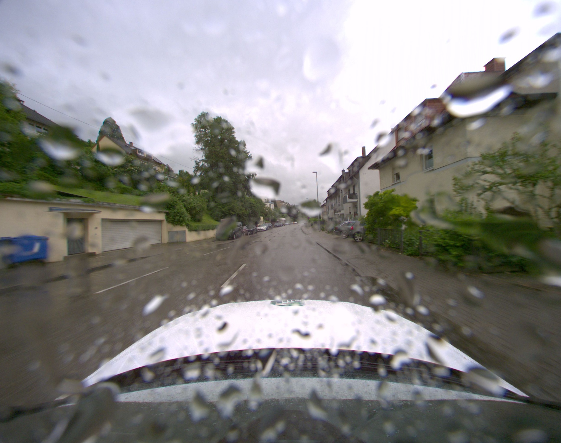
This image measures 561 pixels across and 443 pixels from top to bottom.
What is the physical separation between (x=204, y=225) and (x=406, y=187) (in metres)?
21.0

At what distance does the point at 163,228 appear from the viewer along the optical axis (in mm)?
19666

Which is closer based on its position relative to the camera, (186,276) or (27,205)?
(186,276)

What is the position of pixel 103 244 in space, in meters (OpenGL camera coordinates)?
(-11.86, -1.56, -13.75)

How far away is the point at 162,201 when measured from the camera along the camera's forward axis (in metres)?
19.9

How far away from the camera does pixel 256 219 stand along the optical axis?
180ft

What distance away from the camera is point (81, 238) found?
39.9 ft

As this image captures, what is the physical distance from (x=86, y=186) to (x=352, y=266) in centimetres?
3302

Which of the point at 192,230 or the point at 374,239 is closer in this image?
the point at 374,239

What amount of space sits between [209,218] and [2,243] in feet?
82.9

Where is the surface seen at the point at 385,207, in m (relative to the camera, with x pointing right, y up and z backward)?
(4.98, 0.62, -10.33)

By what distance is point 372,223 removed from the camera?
11613mm

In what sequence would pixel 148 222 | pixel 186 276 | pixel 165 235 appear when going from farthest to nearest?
pixel 165 235
pixel 148 222
pixel 186 276

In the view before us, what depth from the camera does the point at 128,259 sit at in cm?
1117

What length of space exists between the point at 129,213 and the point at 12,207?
6266 millimetres

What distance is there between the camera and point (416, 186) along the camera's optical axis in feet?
45.5

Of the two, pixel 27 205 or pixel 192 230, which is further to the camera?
pixel 192 230

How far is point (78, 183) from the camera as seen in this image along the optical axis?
24877mm

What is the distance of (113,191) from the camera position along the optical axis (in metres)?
24.9

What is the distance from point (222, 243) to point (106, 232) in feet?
30.6

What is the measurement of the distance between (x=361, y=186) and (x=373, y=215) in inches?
606

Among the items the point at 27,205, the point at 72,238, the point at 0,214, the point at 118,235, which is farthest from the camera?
the point at 118,235

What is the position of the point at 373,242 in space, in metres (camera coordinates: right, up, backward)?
(4.84, -1.16, -11.34)
